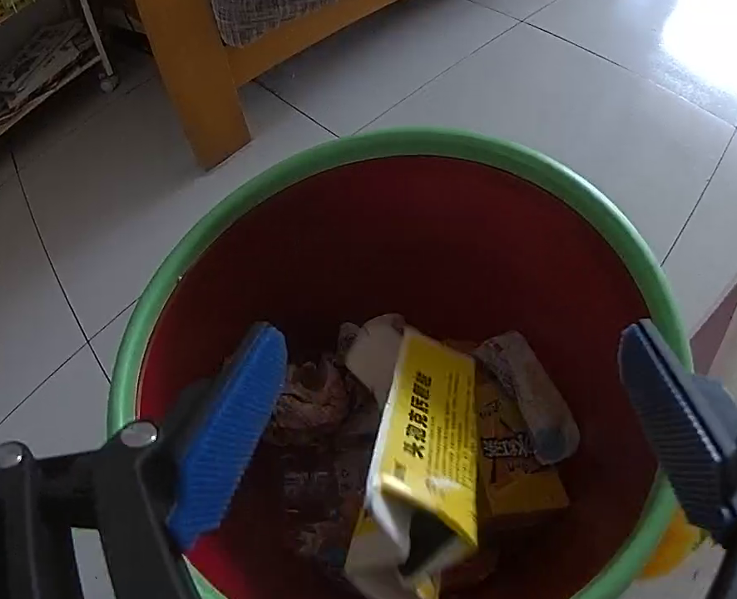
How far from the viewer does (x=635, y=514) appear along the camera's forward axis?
0.161 meters

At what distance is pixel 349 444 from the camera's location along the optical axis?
0.305 m

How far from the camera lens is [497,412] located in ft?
1.003

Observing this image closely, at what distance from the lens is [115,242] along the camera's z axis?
2.808 feet

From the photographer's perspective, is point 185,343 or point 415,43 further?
point 415,43

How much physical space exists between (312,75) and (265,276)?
889 millimetres

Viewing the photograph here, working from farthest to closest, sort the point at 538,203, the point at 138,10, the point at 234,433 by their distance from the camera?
the point at 138,10 → the point at 538,203 → the point at 234,433

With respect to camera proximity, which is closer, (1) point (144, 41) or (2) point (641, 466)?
(2) point (641, 466)

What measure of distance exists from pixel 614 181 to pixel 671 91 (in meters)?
0.352

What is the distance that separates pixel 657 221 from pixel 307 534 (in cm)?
75.0

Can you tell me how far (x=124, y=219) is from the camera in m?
0.881

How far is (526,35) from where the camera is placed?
1.042 m

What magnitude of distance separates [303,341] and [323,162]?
0.134 metres

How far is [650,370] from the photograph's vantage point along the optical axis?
8.9cm

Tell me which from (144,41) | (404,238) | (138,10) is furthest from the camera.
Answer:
(144,41)

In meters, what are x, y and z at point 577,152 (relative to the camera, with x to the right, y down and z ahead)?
(0.377, -0.260, 0.843)

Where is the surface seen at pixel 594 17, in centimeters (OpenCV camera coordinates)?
(56.8, -70.9, 106.9)

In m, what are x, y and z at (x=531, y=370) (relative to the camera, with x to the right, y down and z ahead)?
(0.098, 0.046, 0.304)

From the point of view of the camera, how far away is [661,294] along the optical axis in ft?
0.614

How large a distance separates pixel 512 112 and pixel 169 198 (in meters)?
0.677

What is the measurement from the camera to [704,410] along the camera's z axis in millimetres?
73

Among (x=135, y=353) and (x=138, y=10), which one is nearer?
(x=135, y=353)

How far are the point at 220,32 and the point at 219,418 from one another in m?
0.813
